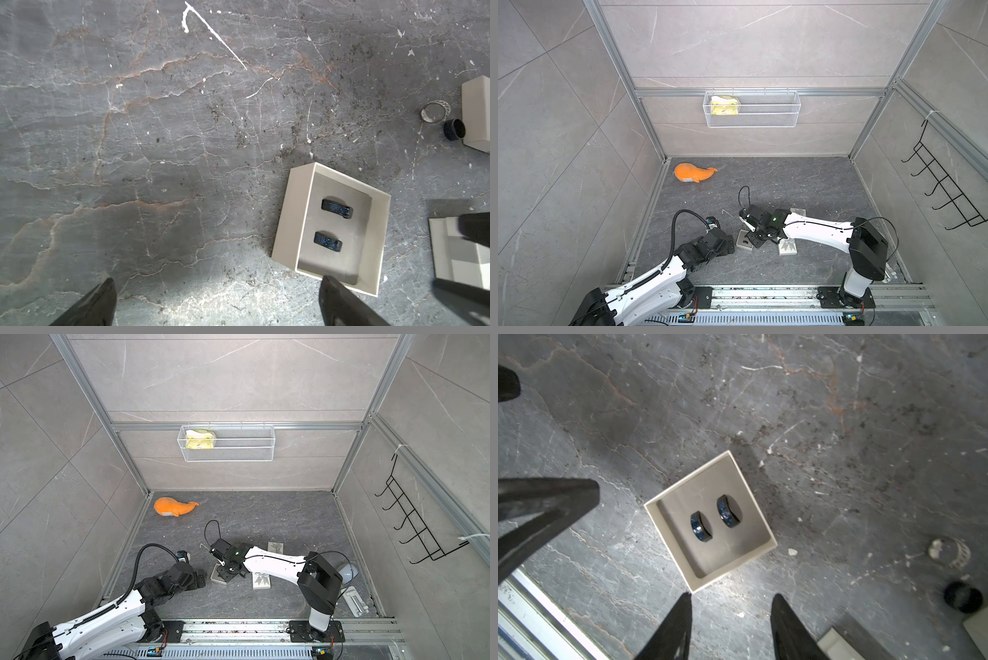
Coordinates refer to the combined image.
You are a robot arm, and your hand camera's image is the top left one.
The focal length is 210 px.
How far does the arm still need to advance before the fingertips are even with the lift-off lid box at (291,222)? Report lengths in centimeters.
Approx. 6.2cm.

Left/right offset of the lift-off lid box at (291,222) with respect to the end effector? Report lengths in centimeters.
Approximately 5.5cm right.

